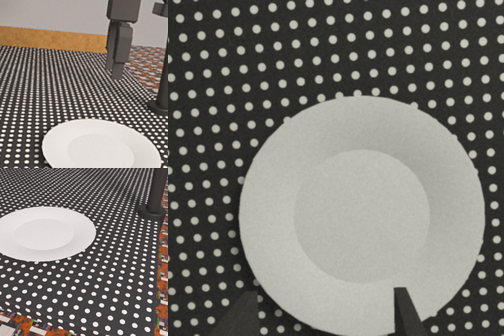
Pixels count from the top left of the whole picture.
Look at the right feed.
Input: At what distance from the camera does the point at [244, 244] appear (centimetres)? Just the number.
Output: 31.6
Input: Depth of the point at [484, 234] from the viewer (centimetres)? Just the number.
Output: 31.3
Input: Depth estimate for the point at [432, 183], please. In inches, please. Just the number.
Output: 12.0
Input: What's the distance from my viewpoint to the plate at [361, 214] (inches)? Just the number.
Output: 12.5
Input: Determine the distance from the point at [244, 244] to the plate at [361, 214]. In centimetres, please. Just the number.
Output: 13.4
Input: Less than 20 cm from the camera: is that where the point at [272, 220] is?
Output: Nope
